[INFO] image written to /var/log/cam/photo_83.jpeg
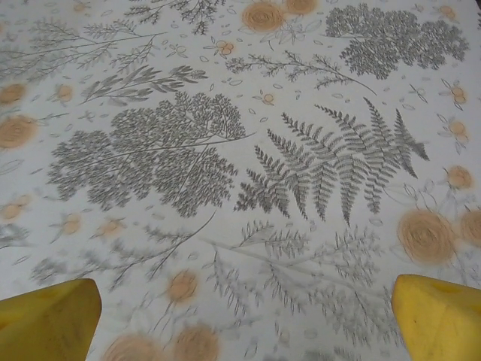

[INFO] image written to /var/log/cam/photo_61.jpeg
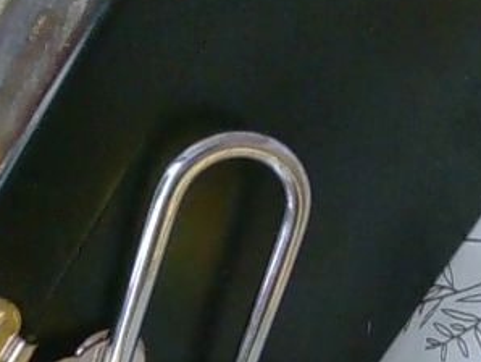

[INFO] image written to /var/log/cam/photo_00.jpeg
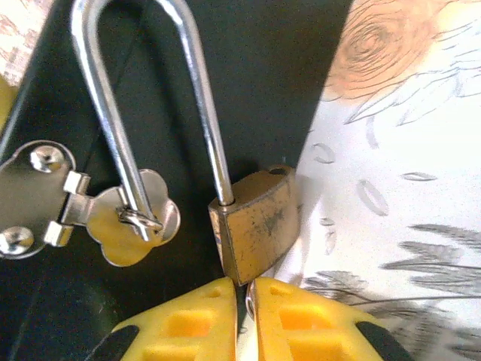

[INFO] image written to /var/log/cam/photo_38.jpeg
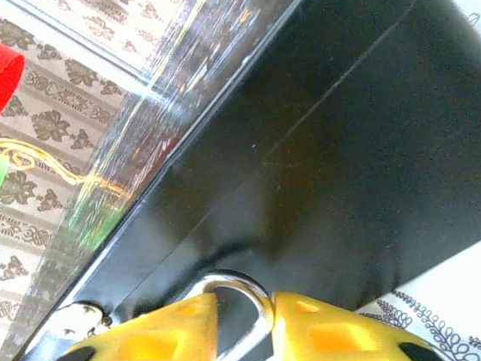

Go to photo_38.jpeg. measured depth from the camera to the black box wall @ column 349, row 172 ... 3.0 inches
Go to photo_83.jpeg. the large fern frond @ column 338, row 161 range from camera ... 9.0 inches
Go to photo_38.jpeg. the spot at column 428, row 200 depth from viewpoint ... 3.2 inches
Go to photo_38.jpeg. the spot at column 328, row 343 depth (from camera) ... 2.9 inches
